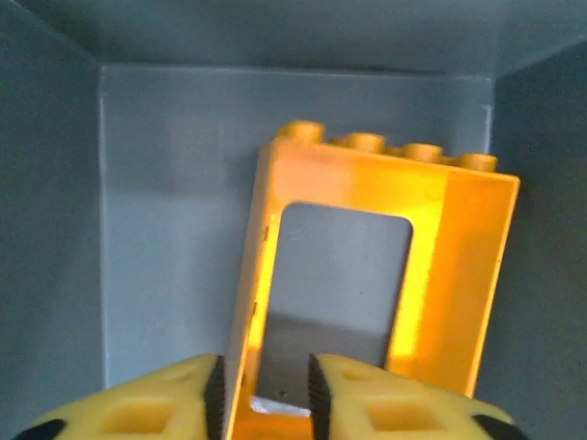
what's the forward distance to the yellow frame-shaped lego near x=456, y=263 from the fingertips along the gripper's axis
Measure in cm. Reply in plain English.
For the fingertips to be even with the yellow frame-shaped lego near x=456, y=263, the arm must advance 3.7 centimeters.
how far left or right do the fingers have to go to be in line with the yellow frame-shaped lego near x=456, y=263
Measure in cm. Reply in plain English.
The sideways correction needed to align the end effector with the yellow frame-shaped lego near x=456, y=263 is 5.8 centimeters right.
Is the yellow frame-shaped lego near x=456, y=263 higher or lower than the gripper's aim point in the wrist camera, and by what distance? Measure in cm. Reply in plain English.
In the tool frame, the up-or-down offset from the tool line to the yellow frame-shaped lego near x=456, y=263 is 0.7 centimeters up.
